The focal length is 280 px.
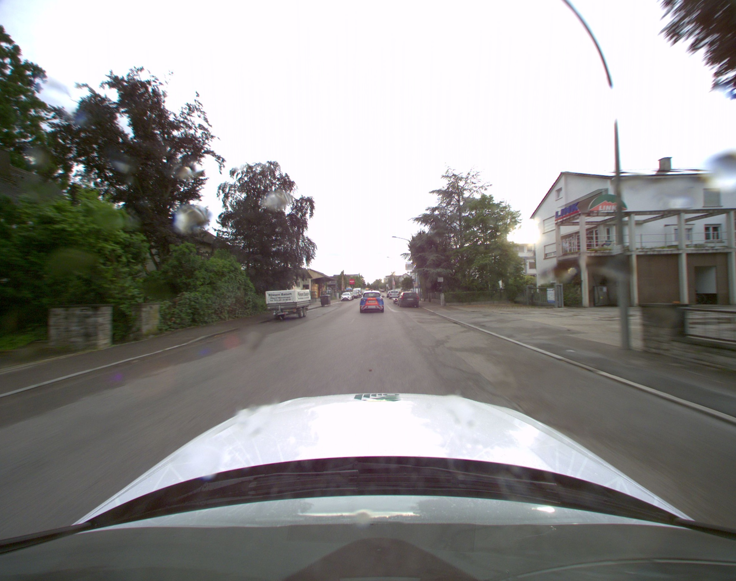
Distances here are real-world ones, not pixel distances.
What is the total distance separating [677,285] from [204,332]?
28958mm

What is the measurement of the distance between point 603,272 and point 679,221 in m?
5.15

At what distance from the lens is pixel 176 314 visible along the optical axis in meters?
11.8

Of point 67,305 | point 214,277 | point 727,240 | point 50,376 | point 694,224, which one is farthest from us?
point 694,224

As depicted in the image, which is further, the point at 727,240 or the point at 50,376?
the point at 727,240

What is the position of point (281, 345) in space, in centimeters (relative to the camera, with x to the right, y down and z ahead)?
(-277, 170, 830)

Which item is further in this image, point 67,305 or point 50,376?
point 67,305

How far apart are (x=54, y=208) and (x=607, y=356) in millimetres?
16153

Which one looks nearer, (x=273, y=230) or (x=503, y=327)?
(x=503, y=327)

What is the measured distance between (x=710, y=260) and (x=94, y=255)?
35.0m

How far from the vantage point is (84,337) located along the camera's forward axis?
8.61 m

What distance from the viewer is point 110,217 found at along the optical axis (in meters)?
9.42

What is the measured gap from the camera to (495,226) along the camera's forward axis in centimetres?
2351

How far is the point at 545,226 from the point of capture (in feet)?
98.4

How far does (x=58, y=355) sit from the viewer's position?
26.0 ft

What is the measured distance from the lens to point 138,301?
10.5 meters

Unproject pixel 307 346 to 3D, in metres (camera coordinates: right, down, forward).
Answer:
(-1.92, 1.65, 8.03)

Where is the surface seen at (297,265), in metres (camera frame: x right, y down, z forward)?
(-6.39, -1.99, 23.29)

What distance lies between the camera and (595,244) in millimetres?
22551

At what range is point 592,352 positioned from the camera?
6.38 metres

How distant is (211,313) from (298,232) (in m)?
11.2

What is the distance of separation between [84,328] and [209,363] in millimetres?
5603

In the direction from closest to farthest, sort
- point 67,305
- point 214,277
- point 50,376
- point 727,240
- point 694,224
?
1. point 50,376
2. point 67,305
3. point 214,277
4. point 727,240
5. point 694,224
